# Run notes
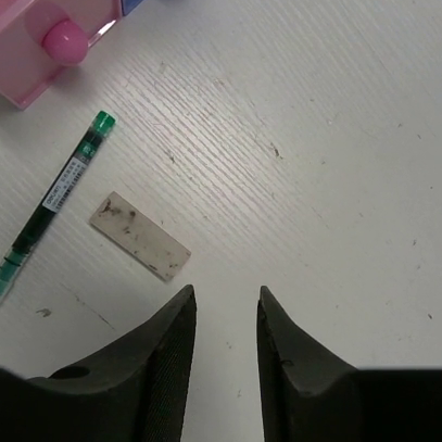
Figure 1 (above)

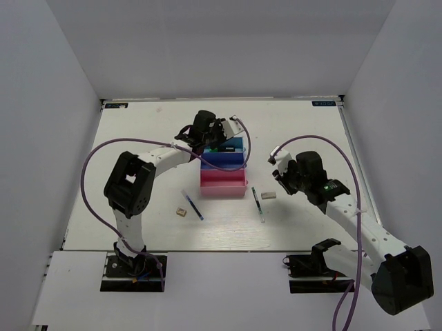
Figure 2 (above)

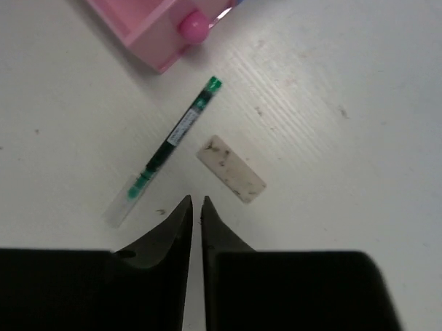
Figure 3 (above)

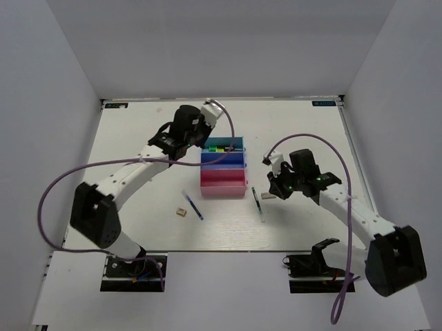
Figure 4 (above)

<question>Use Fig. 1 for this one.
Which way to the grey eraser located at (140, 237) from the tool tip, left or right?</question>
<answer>Left</answer>
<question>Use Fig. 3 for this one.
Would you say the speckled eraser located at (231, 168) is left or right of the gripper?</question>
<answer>Right</answer>
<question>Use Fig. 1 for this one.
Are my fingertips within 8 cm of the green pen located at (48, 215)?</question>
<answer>No</answer>
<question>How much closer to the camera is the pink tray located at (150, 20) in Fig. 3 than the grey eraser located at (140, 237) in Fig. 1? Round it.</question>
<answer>9 cm</answer>
